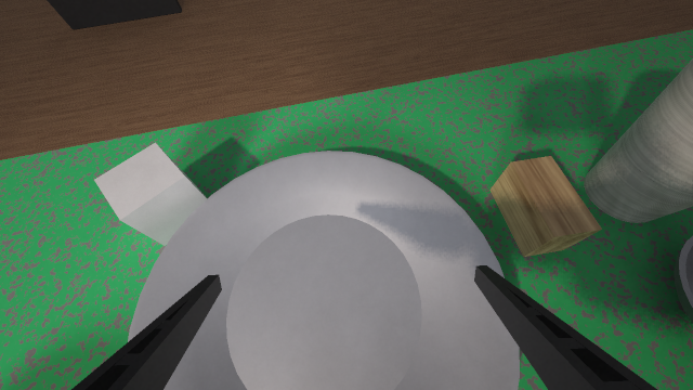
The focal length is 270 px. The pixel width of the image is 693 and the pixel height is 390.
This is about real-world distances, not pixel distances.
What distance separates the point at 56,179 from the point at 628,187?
413mm

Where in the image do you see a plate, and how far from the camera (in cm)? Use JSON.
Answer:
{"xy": [334, 283], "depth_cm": 16.8}

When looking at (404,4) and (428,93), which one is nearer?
(428,93)

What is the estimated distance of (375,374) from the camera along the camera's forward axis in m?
0.143

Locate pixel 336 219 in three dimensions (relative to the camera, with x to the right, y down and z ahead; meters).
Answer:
(-0.007, 0.017, 0.190)

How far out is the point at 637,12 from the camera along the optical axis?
150.4 centimetres

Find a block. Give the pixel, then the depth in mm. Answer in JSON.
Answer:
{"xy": [541, 207], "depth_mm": 155}

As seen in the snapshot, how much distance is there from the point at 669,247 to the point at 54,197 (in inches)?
17.22

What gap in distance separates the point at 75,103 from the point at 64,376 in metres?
1.753

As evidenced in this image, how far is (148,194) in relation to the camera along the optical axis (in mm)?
163

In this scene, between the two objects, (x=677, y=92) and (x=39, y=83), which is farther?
(x=39, y=83)

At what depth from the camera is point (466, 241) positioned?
16.2 centimetres

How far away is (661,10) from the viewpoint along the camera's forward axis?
59.19 inches

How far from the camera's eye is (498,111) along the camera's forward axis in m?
0.241

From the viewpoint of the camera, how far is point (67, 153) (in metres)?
0.240

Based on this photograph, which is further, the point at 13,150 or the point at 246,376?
the point at 13,150

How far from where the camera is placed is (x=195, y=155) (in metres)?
0.232

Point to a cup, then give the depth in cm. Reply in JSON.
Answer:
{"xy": [650, 159], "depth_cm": 14.8}

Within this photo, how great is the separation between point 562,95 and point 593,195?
10.9cm

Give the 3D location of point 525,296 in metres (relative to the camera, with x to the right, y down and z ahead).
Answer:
(0.053, 0.030, 0.080)
